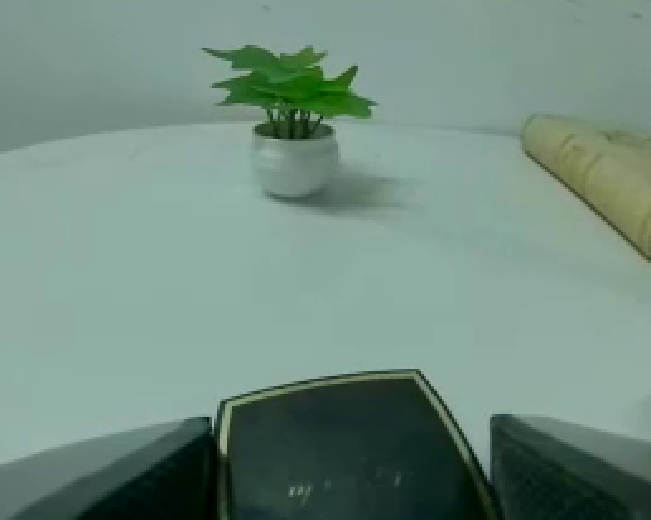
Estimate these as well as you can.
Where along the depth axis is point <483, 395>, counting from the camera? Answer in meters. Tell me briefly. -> Depth: 0.135m.
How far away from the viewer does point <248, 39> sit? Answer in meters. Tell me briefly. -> Close to 0.395m.
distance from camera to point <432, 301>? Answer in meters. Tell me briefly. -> Roughly 0.179m from the viewpoint.
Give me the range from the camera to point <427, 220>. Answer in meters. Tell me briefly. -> Depth: 0.244m.
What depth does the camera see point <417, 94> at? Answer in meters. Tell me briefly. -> It's roughly 0.423m from the lens.
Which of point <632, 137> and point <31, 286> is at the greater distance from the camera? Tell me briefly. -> Point <632, 137>, it's more distant.
